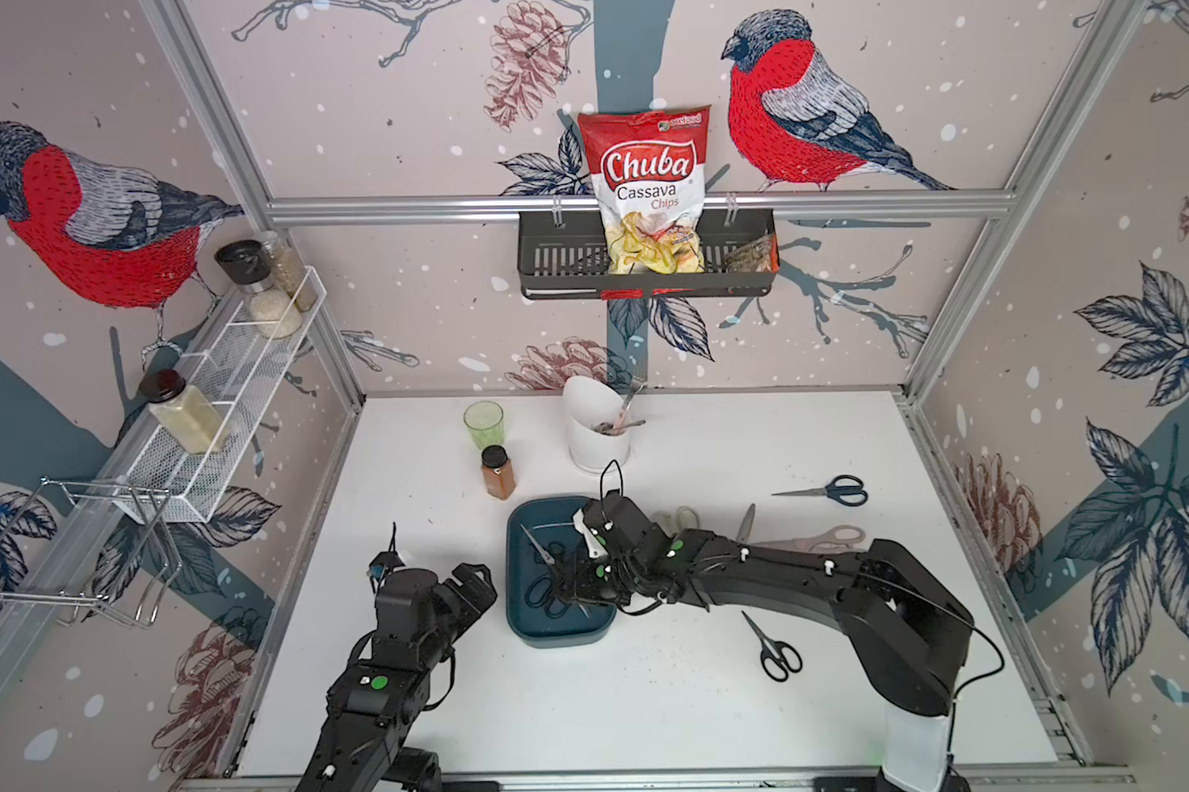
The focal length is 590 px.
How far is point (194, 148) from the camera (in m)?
0.845
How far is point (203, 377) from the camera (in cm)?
77.7
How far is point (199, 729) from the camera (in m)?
0.811
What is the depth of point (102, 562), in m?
0.675
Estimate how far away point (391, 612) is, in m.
0.618
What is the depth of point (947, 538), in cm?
101.6
